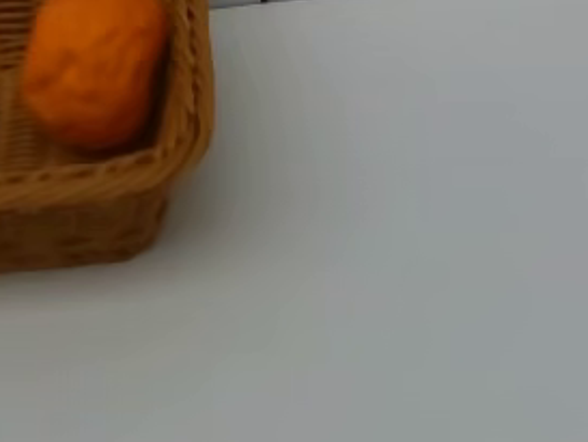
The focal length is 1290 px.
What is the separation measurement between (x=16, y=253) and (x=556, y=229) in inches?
8.79

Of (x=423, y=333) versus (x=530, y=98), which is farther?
(x=530, y=98)

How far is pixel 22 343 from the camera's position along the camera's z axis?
51.4 cm

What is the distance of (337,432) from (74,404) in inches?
3.98

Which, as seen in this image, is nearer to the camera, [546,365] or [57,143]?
[546,365]

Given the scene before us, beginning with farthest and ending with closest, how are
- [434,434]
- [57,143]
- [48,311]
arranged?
[57,143] → [48,311] → [434,434]

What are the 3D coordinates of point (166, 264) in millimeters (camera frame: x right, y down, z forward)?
(-53, 18, 546)

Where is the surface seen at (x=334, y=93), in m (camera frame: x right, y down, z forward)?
(0.019, -0.060, 0.631)

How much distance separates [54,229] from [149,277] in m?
0.05

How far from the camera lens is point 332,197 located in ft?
1.88

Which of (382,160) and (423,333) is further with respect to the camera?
(382,160)

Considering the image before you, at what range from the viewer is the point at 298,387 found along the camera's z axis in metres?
0.49

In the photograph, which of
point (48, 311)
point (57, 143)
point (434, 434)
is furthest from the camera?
point (57, 143)

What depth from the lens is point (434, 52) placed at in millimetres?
653

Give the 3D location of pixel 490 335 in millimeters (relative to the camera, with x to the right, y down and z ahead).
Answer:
(75, 44, 508)

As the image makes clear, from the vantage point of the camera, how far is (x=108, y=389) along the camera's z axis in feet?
1.62

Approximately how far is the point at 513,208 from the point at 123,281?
0.17 m

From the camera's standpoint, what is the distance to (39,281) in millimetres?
541

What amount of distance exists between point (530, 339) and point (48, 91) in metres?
0.22

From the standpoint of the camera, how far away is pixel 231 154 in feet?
1.97

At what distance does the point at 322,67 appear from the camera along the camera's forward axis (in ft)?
2.12

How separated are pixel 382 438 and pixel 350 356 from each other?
42 millimetres

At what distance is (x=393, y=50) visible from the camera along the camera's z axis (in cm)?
65.6
